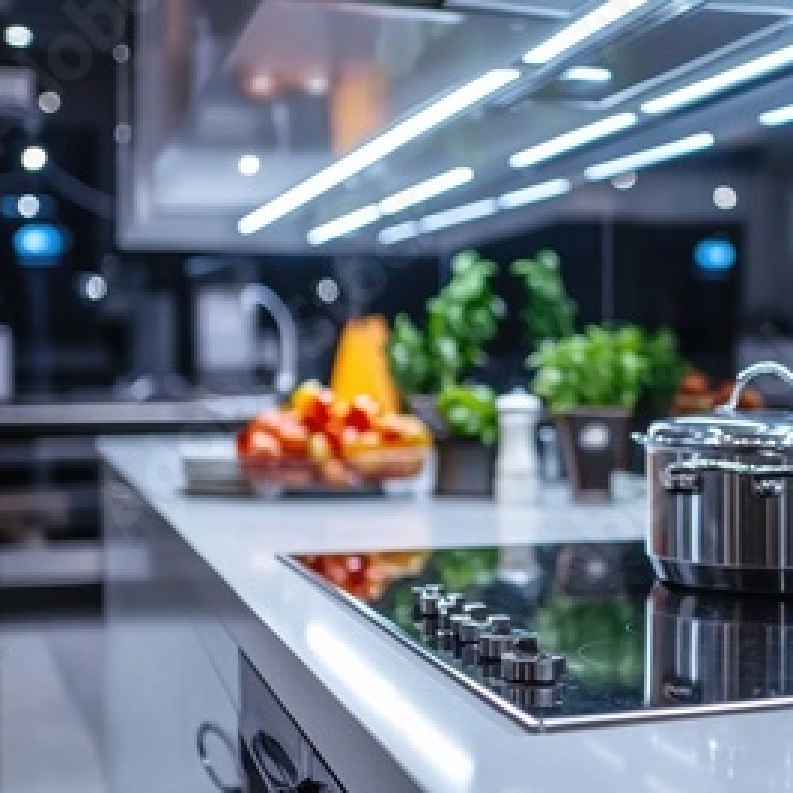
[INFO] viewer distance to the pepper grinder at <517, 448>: 11 ft.
